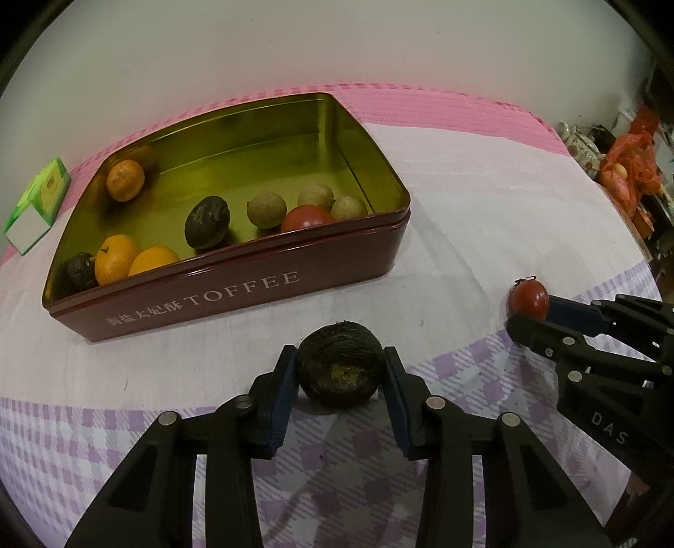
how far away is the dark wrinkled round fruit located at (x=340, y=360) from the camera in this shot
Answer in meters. About 0.105 m.
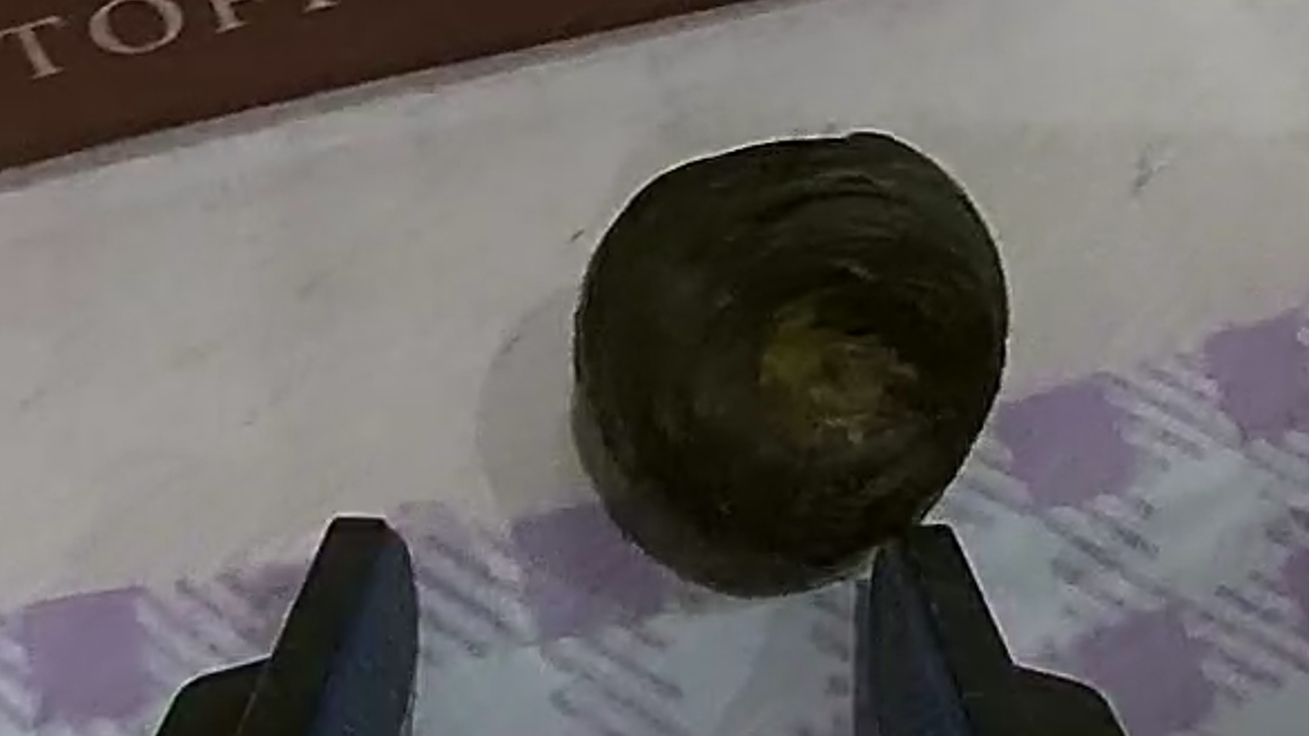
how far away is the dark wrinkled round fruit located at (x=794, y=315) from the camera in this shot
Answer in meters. About 0.116 m.
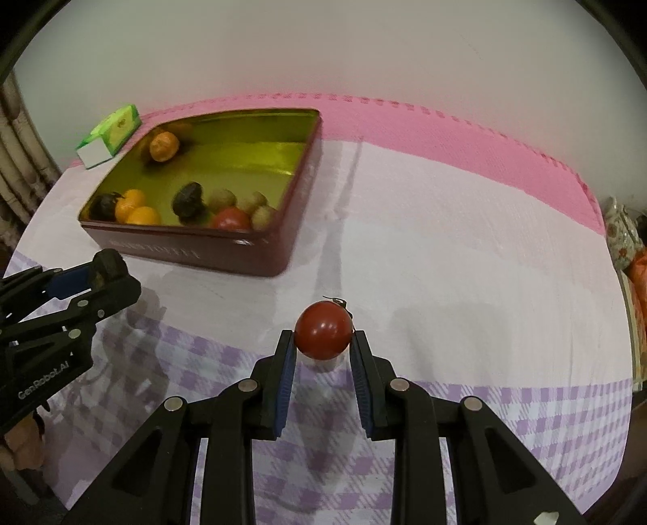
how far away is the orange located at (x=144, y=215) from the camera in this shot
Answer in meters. About 0.180 m.
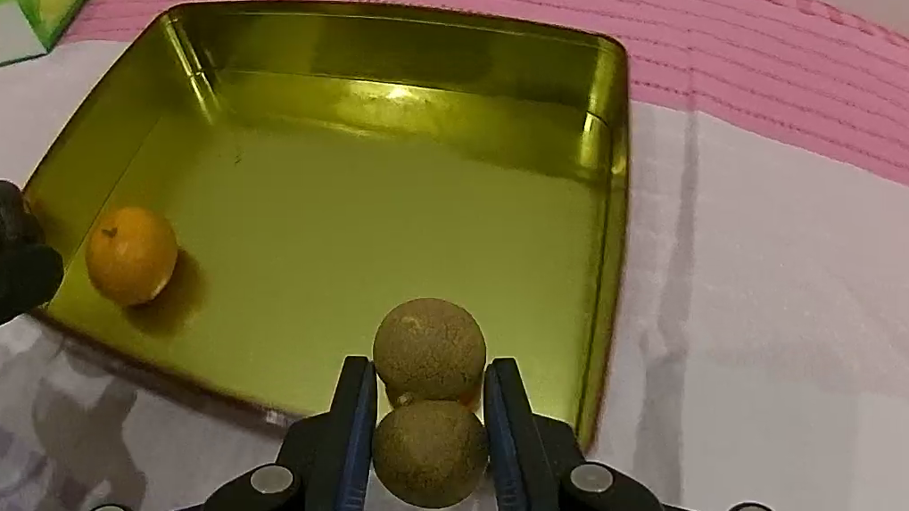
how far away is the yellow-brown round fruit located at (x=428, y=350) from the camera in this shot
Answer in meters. About 0.113 m.
